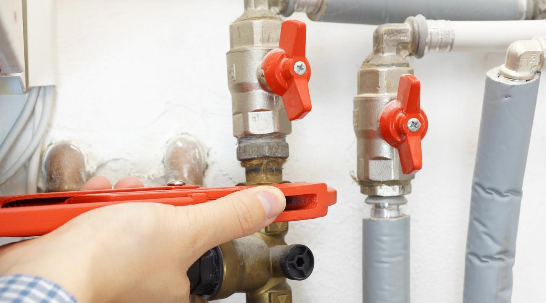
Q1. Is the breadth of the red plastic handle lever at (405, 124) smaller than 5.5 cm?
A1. Yes.

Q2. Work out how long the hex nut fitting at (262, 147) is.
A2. ~3 cm.

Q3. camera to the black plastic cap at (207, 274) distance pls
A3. ~37 cm.

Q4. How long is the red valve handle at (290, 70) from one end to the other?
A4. ~5 cm.

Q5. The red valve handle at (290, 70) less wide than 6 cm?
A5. Yes.

